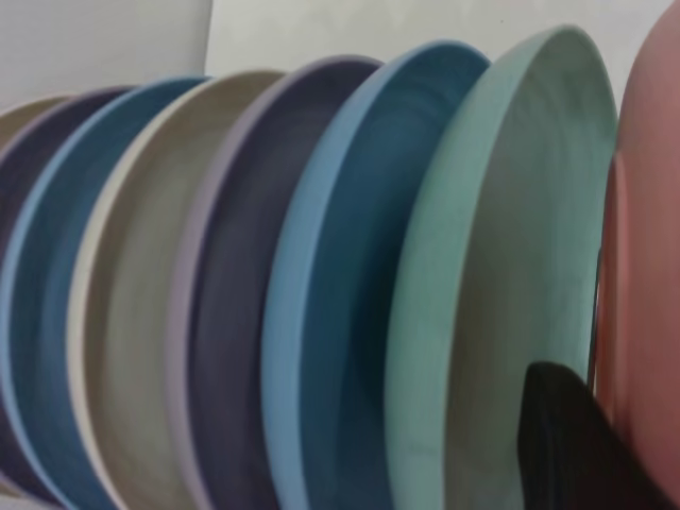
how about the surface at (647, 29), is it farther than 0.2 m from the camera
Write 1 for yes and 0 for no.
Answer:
1
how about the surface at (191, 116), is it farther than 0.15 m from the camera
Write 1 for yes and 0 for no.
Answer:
1
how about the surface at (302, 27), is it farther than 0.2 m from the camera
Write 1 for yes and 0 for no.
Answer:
1
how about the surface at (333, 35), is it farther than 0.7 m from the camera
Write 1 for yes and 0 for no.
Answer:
0
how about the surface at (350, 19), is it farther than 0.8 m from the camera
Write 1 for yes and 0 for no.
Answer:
0
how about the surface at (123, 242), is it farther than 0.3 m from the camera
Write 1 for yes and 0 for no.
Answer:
0
